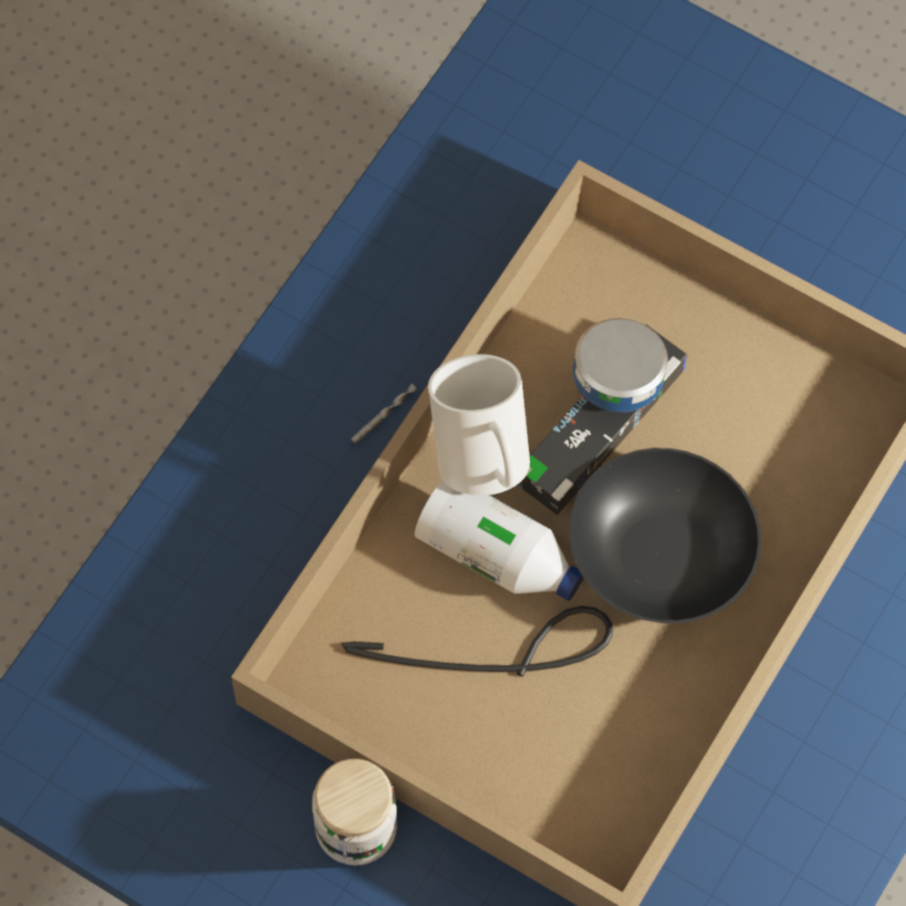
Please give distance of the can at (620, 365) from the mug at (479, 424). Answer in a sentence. Between the can at (620, 365) and the mug at (479, 424), the distance is 0.17 meters.
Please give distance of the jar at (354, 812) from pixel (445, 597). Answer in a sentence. Between the jar at (354, 812) and pixel (445, 597), the distance is 0.26 meters.
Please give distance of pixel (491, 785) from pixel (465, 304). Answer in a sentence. Between pixel (491, 785) and pixel (465, 304), the distance is 0.47 meters.
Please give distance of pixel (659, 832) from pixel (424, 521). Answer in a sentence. Between pixel (659, 832) and pixel (424, 521), the distance is 0.36 meters.
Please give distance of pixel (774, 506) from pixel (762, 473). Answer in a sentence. Between pixel (774, 506) and pixel (762, 473), the distance is 0.03 meters.
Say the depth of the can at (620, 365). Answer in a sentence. The can at (620, 365) appears at a camera distance of 2.79 meters.
